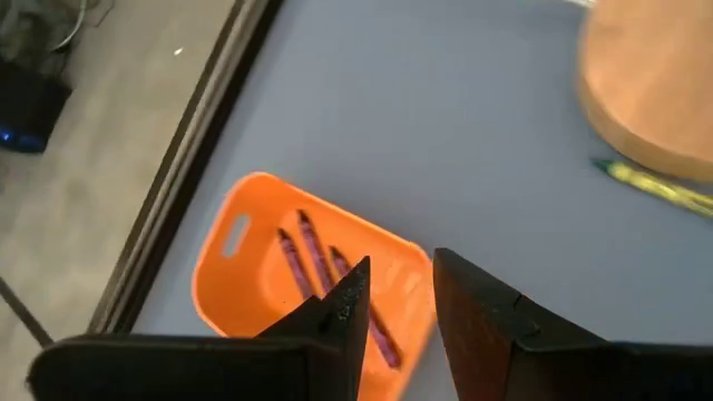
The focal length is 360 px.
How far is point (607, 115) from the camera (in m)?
0.188
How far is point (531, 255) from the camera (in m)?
0.217
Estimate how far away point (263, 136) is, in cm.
32.5
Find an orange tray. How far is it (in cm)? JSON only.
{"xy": [241, 262], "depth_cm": 26.8}
